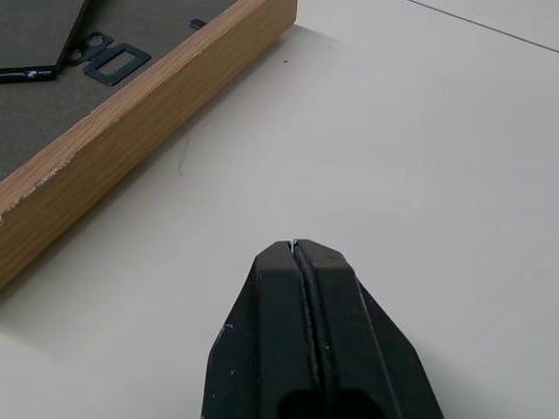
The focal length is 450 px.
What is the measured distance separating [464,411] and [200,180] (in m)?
0.10

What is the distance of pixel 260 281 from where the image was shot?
0.238ft

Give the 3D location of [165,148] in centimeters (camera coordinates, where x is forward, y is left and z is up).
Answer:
(15.8, 4.1, 2.2)

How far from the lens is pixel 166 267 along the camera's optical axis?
0.422 feet

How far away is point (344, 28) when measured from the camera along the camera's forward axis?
0.21 m

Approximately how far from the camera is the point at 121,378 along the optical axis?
10.9 centimetres

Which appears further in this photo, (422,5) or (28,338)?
(422,5)

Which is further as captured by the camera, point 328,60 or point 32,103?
point 328,60

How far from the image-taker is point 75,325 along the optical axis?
0.12 meters

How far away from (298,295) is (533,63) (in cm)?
18.0

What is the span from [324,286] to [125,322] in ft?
0.23

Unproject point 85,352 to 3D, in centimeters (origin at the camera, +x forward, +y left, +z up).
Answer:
(11.3, 5.1, -3.8)

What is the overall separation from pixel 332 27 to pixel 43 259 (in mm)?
158

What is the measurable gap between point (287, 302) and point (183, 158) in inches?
3.89

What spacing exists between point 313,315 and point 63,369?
0.08 meters

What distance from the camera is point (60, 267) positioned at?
0.13 meters

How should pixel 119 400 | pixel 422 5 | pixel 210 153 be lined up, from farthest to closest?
pixel 422 5, pixel 210 153, pixel 119 400

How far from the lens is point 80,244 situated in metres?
0.13

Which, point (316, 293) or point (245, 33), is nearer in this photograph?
point (316, 293)

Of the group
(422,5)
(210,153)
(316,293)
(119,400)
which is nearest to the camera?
(316,293)

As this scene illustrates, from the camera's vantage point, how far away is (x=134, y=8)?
17.5cm

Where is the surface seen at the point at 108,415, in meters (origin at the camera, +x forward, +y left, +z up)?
(0.104, 0.041, -0.050)

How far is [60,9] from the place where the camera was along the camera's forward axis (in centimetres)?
16.3
